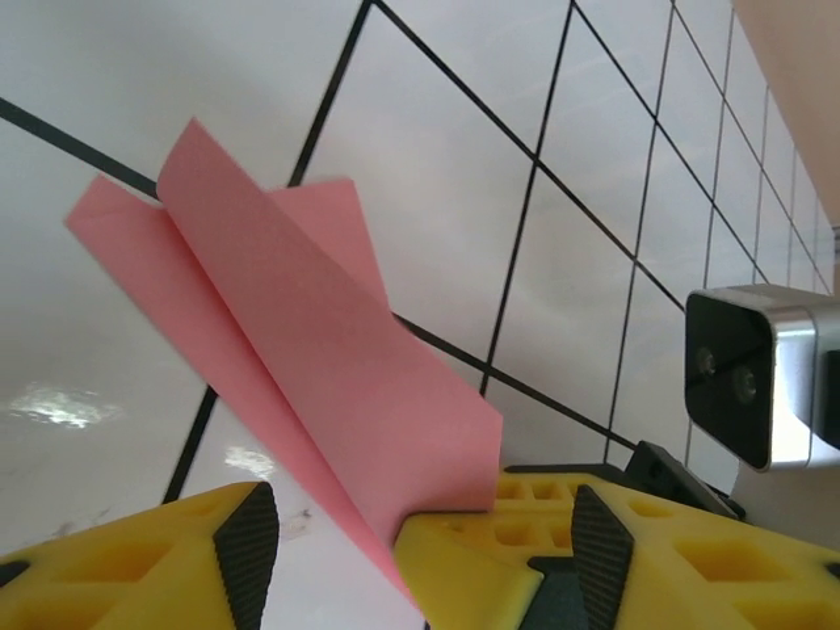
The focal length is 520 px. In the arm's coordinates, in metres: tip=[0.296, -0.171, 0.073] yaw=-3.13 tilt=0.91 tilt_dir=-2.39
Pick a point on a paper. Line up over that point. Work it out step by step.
Paper: at (260, 282)
Spot straight below the gripper: (259, 461)
Error right in the picture ≈ -0.008 m
Error up in the picture ≈ 0.046 m
Picture right, in the arm's axes = (cos(yaw), sin(yaw)) = (cos(-3.13), sin(-3.13)) = (-1.000, -0.012)
Picture up, in the arm's axes = (-sin(yaw), cos(yaw)) = (0.012, -1.000)
Move = error right · picture right + error up · picture up = -0.008 · (-1.000, -0.012) + 0.046 · (0.012, -1.000) = (0.009, -0.046) m
Target = tip + move = (0.296, -0.171) + (0.009, -0.046) = (0.305, -0.217) m
Distance to move = √(0.009² + (-0.046)²) = 0.047 m
Lined up before moving (within 0.02 m)? 0.047 ≥ 0.02, so no
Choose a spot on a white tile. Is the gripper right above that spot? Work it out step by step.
White tile: at (567, 302)
Spot straight below the gripper: (259, 461)
Error right in the picture ≈ 0.152 m
Error up in the picture ≈ 0.057 m
Picture right, in the arm's axes = (cos(yaw), sin(yaw)) = (cos(-3.13), sin(-3.13)) = (-1.000, -0.012)
Picture up, in the arm's axes = (-sin(yaw), cos(yaw)) = (0.012, -1.000)
Move = error right · picture right + error up · picture up = 0.152 · (-1.000, -0.012) + 0.057 · (0.012, -1.000) = (-0.151, -0.059) m
Target = tip + move = (0.296, -0.171) + (-0.151, -0.059) = (0.145, -0.230) m
Distance to move = √((-0.151)² + (-0.059)²) = 0.162 m
Lined up (within 0.02 m)? 0.162 ≥ 0.02, so no
